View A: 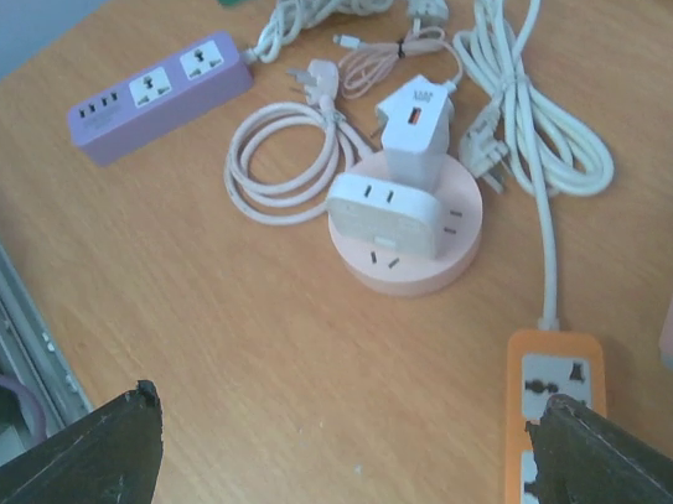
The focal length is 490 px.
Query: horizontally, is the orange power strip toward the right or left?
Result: right
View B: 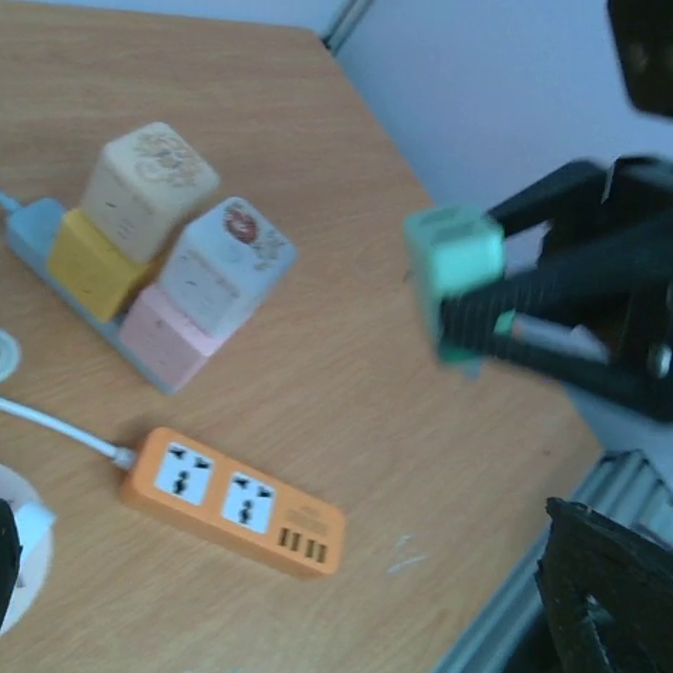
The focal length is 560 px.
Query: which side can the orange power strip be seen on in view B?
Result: left
